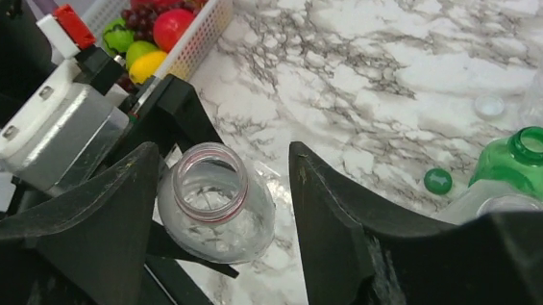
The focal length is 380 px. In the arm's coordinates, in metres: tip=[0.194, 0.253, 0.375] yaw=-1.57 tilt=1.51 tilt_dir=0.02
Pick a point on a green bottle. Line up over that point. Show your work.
Green bottle: at (511, 160)
Spot straight below the gripper: (232, 162)
Error right in the image: about 0.175 m
Error up in the image: about 0.071 m
Image right, in the arm's axes = (cos(yaw), sin(yaw)) = (cos(-1.57), sin(-1.57)) = (0.001, -1.000)
Image up, in the arm's axes = (-sin(yaw), cos(yaw)) = (1.000, 0.001)
Move = error right * image right + error up * image up = 0.175 * (0.001, -1.000) + 0.071 * (1.000, 0.001) = (0.071, -0.175) m
Goal = tip + move = (0.194, 0.253) + (0.071, -0.175) = (0.265, 0.078) m
Length of the move = sqrt(0.071^2 + (-0.175)^2) = 0.189 m
Lined up already (within 0.02 m)? 0.189 >= 0.02, so no
